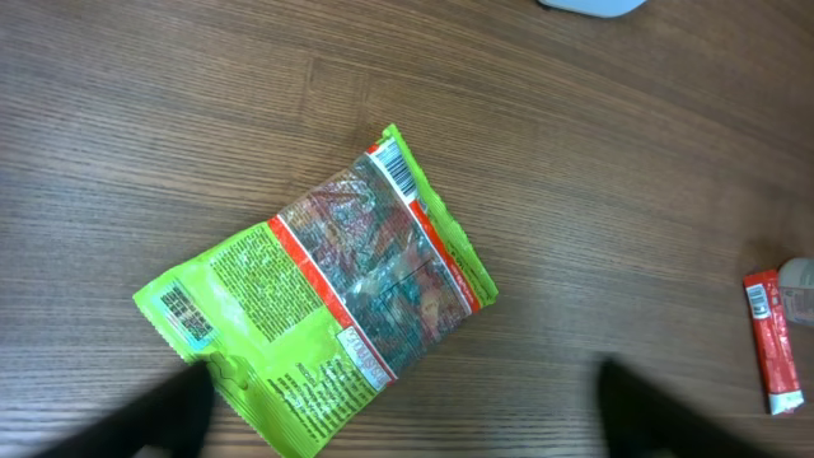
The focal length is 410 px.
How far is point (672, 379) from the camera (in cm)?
37.2
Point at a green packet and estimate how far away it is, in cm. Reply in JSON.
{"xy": [314, 304], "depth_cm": 24.7}
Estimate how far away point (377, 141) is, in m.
0.254
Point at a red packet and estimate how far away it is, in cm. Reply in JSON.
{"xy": [776, 358], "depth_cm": 40.4}
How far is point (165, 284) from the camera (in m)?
0.226
